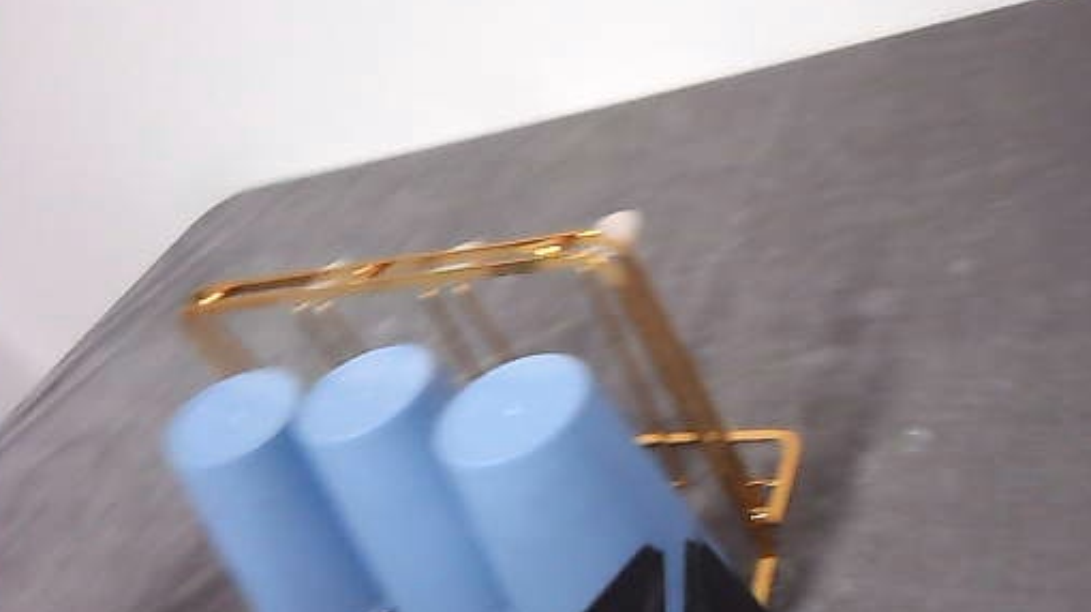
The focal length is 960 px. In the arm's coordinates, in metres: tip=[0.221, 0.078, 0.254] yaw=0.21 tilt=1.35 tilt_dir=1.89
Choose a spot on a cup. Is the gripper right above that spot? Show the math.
Cup: pixel (364, 424)
Going straight down, the gripper lands: below the image
Error right in the image ~ -0.156 m
Error up in the image ~ 0.186 m
Image right, in the arm's axes = (cos(yaw), sin(yaw)) = (cos(0.21), sin(0.21)) = (0.978, 0.208)
Image up, in the arm's axes = (-sin(yaw), cos(yaw)) = (-0.208, 0.978)
Move = error right * image right + error up * image up = -0.156 * (0.978, 0.208) + 0.186 * (-0.208, 0.978) = (-0.191, 0.149) m
Target = tip + move = (0.221, 0.078) + (-0.191, 0.149) = (0.030, 0.227) m
Length of the move = sqrt((-0.191)**2 + 0.149**2) = 0.242 m
Lined up (within 0.02 m)? 0.242 >= 0.02, so no
